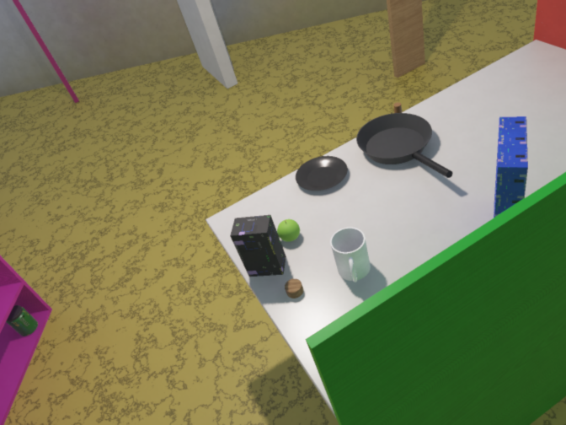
The plate seen at (321, 173) sits 1.58 m from the camera.
Of the cylinder seen at (294, 288) and the pan seen at (397, 140), the shallower in depth is the cylinder.
Pixel (256, 264) appears at a camera distance of 1.30 m.
Out of pixel (248, 268) and pixel (162, 207), closest to the camera is pixel (248, 268).
The range from the camera to the mug seen at (352, 260) is 1.18 m.
From the viewpoint of this photo, pixel (382, 128) is 1.66 m away.
Between pixel (345, 265) and pixel (237, 293), the nearer to the camera turns out to be pixel (345, 265).
